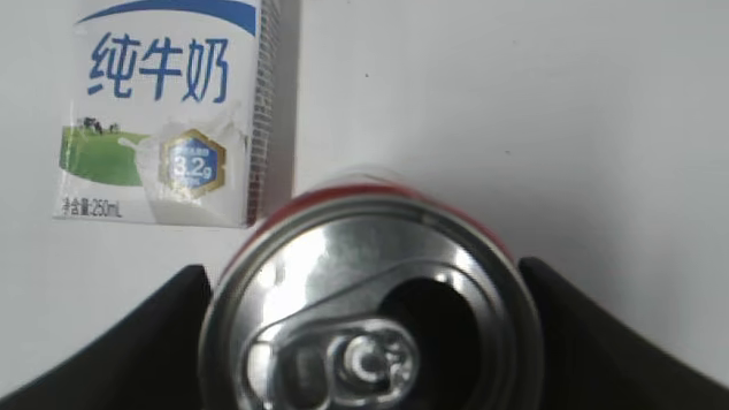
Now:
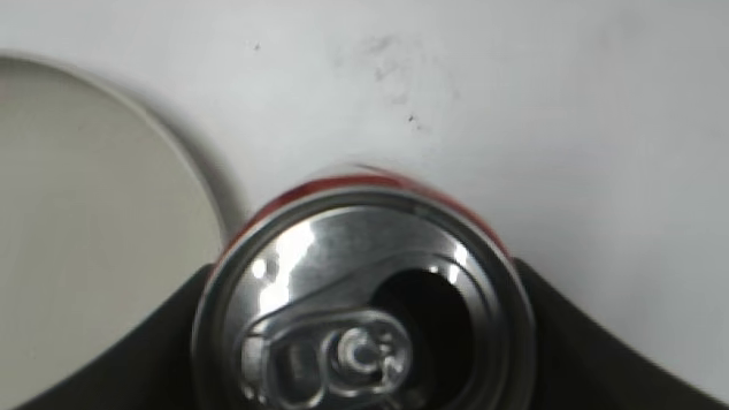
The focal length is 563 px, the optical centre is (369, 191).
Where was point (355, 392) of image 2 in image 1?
moved
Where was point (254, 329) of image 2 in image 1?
moved
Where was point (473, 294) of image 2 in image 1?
moved
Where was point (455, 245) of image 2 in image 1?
moved
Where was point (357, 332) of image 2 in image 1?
moved
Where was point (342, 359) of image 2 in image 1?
moved
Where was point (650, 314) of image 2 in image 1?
out of view
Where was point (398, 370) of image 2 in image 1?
moved
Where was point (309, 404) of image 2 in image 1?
moved
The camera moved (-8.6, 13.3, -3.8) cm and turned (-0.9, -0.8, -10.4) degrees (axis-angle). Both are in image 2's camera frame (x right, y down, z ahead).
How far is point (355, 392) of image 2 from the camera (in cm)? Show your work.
Match in image 1: it moved, so can't triangulate
Estimated depth ≈ 8.9 cm
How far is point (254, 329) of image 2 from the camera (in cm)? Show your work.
Match in image 1: it moved, so can't triangulate
Estimated depth ≈ 8.9 cm
